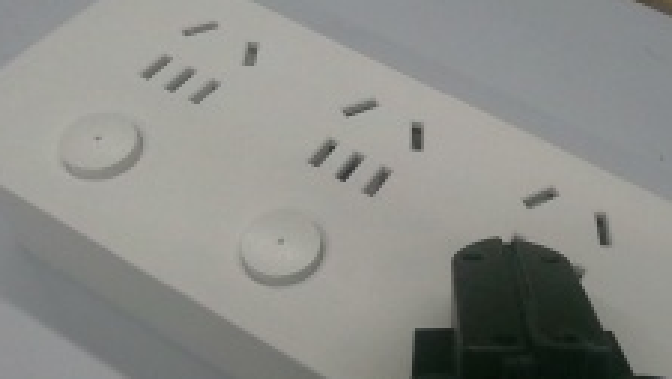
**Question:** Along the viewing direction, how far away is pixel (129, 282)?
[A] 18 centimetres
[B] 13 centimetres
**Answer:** B

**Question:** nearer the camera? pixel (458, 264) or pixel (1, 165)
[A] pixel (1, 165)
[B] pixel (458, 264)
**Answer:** B

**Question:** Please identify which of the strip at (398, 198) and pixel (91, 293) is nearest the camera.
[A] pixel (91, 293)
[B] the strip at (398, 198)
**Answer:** B

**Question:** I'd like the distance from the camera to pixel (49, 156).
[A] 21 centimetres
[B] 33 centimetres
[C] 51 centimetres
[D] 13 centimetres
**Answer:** D

